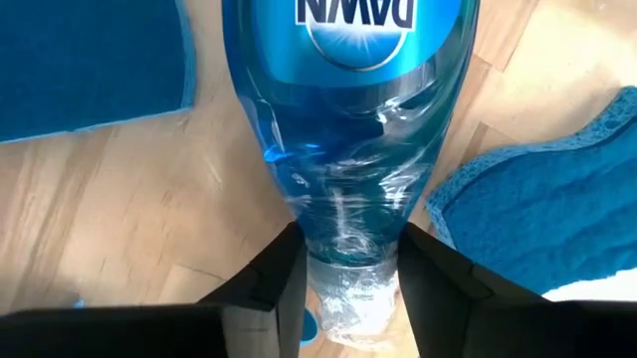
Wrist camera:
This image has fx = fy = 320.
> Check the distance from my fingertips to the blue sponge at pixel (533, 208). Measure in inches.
2.9 inches in a straight line.
